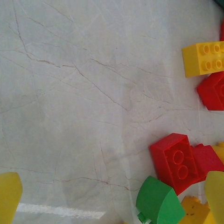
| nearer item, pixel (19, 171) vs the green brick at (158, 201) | pixel (19, 171) |
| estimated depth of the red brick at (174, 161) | 6.7 inches |
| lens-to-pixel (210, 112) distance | 8.6 inches |
